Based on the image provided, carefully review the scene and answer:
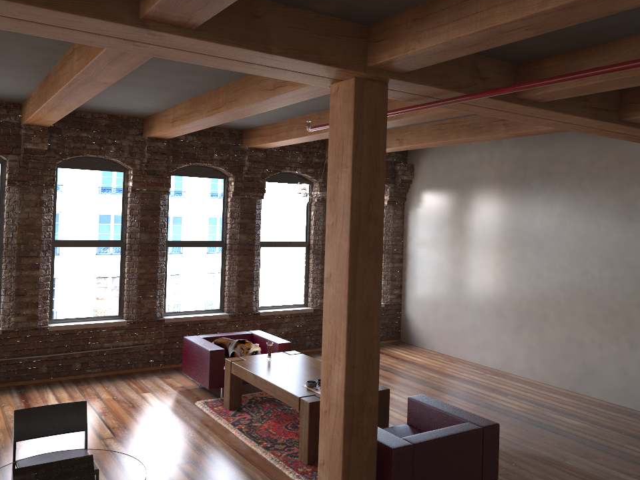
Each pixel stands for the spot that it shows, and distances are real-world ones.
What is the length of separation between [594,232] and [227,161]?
5037 mm

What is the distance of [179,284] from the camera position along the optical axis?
846 cm

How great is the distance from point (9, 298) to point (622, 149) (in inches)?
301

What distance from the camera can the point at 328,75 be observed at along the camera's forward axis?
3853mm

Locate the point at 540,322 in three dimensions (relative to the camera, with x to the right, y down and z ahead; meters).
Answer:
(3.01, 1.13, 8.14)

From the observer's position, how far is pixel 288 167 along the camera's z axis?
358 inches

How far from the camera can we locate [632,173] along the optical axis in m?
7.05

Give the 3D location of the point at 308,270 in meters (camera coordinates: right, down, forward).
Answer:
(-0.18, 0.48, 9.61)

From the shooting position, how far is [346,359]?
3.95 meters

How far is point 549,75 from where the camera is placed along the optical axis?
14.2 feet

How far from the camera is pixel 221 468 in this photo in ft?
16.7

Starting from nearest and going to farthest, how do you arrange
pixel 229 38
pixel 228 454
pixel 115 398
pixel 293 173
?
1. pixel 229 38
2. pixel 228 454
3. pixel 115 398
4. pixel 293 173

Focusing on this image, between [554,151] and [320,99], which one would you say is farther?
[554,151]

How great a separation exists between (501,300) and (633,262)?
206cm

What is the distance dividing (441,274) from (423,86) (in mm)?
5987

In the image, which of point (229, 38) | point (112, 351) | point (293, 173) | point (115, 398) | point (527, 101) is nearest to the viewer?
point (229, 38)

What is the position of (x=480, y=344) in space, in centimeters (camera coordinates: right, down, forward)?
(243, 157, 903)

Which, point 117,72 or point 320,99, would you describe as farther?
point 320,99

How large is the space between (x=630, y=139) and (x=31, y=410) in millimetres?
6107

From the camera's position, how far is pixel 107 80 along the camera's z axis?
174 inches

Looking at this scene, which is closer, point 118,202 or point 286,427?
point 286,427

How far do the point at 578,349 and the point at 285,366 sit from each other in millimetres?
3921

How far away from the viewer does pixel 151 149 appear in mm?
7733
